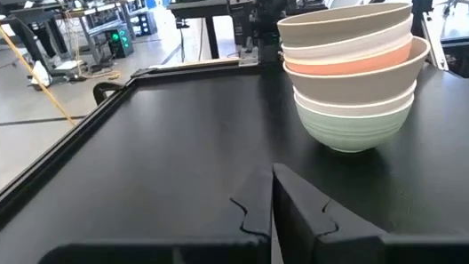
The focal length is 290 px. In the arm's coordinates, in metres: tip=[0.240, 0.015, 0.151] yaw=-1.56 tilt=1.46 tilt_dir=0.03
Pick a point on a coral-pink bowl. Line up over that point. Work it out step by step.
Coral-pink bowl: at (393, 55)
Spot straight below the gripper: below the picture
Error right in the picture ~ 0.140 m
Error up in the picture ~ 0.207 m
Picture right, in the arm's axes = (cos(yaw), sin(yaw)) = (cos(-1.56), sin(-1.56)) = (0.011, -1.000)
Picture up, in the arm's axes = (-sin(yaw), cos(yaw)) = (1.000, 0.011)
Move = error right * picture right + error up * picture up = 0.140 * (0.011, -1.000) + 0.207 * (1.000, 0.011) = (0.209, -0.138) m
New position = tip + move = (0.240, 0.015) + (0.209, -0.138) = (0.449, -0.123) m
Distance to move = sqrt(0.209**2 + (-0.138)**2) = 0.250 m
Lined up before the move (within 0.02 m)? 0.250 >= 0.02, so no
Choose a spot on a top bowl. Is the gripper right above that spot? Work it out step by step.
Top bowl: at (318, 28)
Spot straight below the gripper: below the picture
Error right in the picture ~ 0.065 m
Error up in the picture ~ 0.215 m
Picture right, in the arm's axes = (cos(yaw), sin(yaw)) = (cos(-1.56), sin(-1.56)) = (0.011, -1.000)
Picture up, in the arm's axes = (-sin(yaw), cos(yaw)) = (1.000, 0.011)
Move = error right * picture right + error up * picture up = 0.065 * (0.011, -1.000) + 0.215 * (1.000, 0.011) = (0.216, -0.063) m
New position = tip + move = (0.240, 0.015) + (0.216, -0.063) = (0.456, -0.048) m
Distance to move = sqrt(0.216**2 + (-0.063)**2) = 0.225 m
Lined up (within 0.02 m)? 0.225 >= 0.02, so no
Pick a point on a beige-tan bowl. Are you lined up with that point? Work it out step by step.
Beige-tan bowl: at (368, 88)
Spot straight below the gripper: below the picture
Error right in the picture ~ 0.111 m
Error up in the picture ~ 0.195 m
Picture right, in the arm's axes = (cos(yaw), sin(yaw)) = (cos(-1.56), sin(-1.56)) = (0.011, -1.000)
Picture up, in the arm's axes = (-sin(yaw), cos(yaw)) = (1.000, 0.011)
Move = error right * picture right + error up * picture up = 0.111 * (0.011, -1.000) + 0.195 * (1.000, 0.011) = (0.196, -0.109) m
New position = tip + move = (0.240, 0.015) + (0.196, -0.109) = (0.436, -0.094) m
Distance to move = sqrt(0.196**2 + (-0.109)**2) = 0.224 m
Lined up (within 0.02 m)? 0.224 >= 0.02, so no
